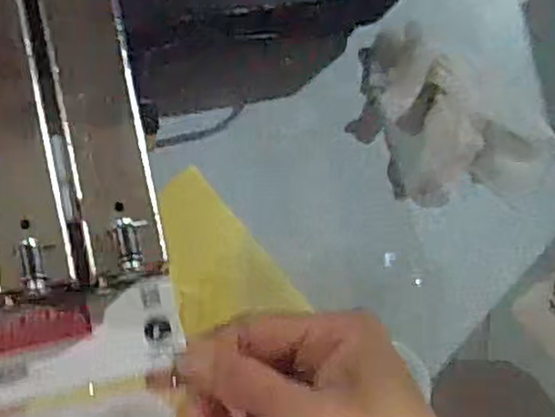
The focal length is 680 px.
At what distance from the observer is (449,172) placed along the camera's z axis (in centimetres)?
37.4

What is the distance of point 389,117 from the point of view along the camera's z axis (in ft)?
1.224

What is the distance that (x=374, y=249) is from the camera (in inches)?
14.27

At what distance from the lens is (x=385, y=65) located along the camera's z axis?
1.237 ft

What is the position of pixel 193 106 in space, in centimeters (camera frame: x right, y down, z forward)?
(-4.2, -4.8, 33.9)

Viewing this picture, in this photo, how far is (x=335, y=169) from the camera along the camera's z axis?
36.5 cm

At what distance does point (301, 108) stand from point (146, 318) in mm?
158

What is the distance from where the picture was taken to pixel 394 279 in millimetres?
360

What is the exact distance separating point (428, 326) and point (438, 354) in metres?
0.015

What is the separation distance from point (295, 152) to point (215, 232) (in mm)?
59

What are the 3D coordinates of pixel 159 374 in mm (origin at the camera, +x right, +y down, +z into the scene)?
(-44, 62, 247)

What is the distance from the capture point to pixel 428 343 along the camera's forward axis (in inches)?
14.12

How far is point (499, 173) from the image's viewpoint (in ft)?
1.258

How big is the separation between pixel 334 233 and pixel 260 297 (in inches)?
2.05

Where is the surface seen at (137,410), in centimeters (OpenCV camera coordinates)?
(-5.2, 7.5, 24.2)

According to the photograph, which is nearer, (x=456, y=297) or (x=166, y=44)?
(x=166, y=44)

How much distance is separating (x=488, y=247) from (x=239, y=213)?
0.133 m

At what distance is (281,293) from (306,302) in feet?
0.041

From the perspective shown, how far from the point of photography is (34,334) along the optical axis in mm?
236

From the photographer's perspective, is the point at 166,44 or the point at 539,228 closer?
the point at 166,44
